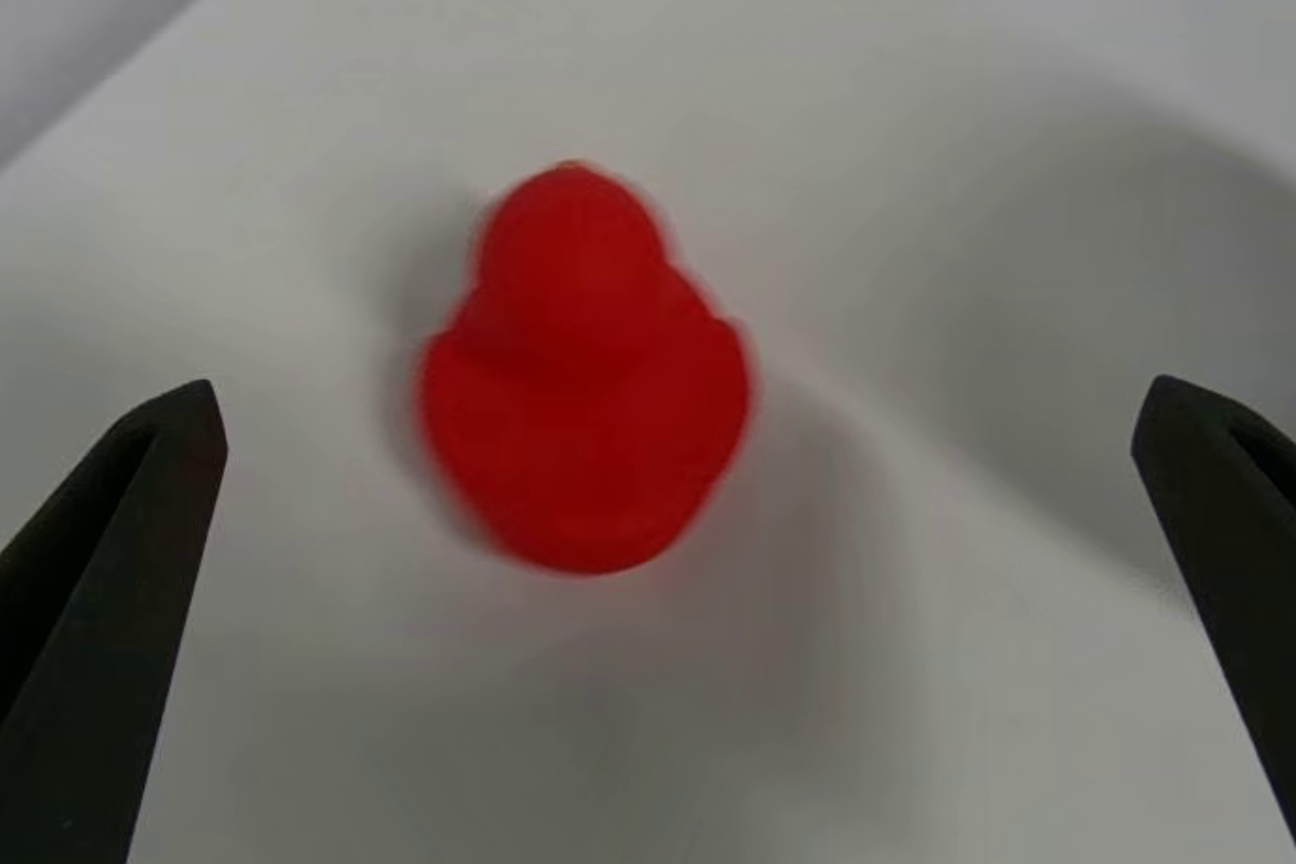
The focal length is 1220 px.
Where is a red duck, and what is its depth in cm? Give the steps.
Location: (586, 391)
Edge pixels: (474, 252), (683, 532)
Size in pixels = √((683 − 474)² + (532 − 252)²) = 349 px
Actual size ≈ 4.7 cm
Depth = focal length × actual size ÷ size in pixels = 1220 × 4.7 ÷ 349 = 16.4 cm
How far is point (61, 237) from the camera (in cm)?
20.8
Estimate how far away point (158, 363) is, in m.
0.198
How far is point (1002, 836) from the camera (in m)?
0.163
